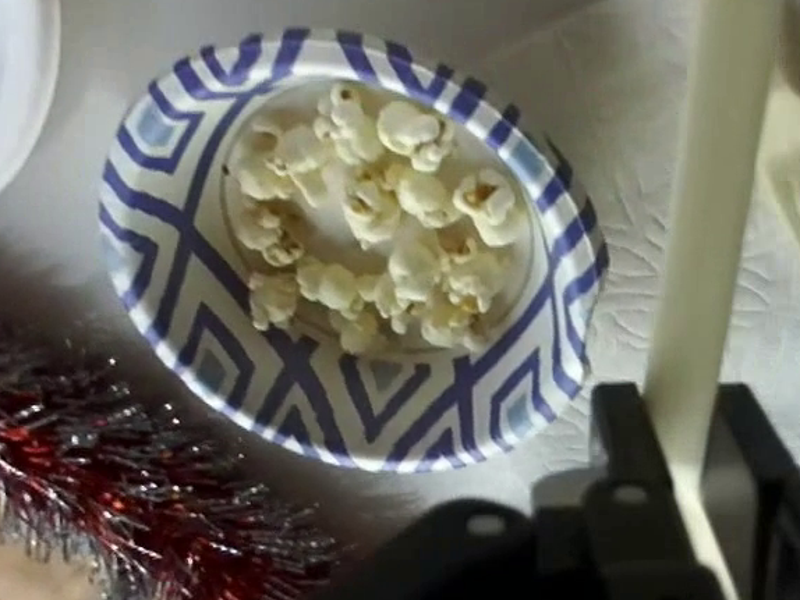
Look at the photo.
The true width of the blue-patterned white paper bowl is 14.5 cm.
